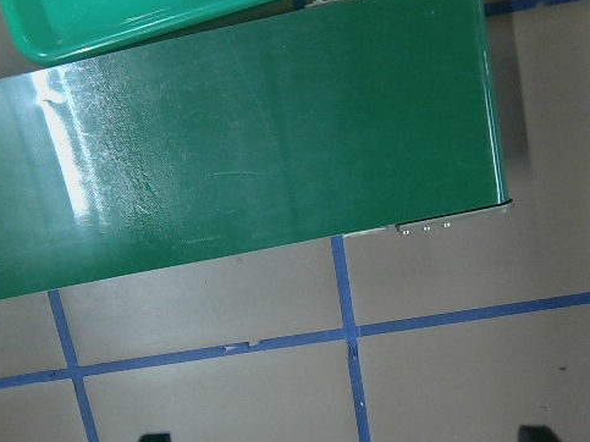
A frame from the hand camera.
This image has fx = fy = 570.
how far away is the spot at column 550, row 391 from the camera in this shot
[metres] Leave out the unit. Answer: 0.488
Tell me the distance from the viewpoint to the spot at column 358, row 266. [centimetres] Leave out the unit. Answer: 47.3
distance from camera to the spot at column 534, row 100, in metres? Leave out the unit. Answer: 0.439
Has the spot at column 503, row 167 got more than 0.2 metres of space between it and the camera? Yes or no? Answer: yes
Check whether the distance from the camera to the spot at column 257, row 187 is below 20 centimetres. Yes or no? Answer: no
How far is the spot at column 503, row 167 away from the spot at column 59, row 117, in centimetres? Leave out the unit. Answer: 30.2
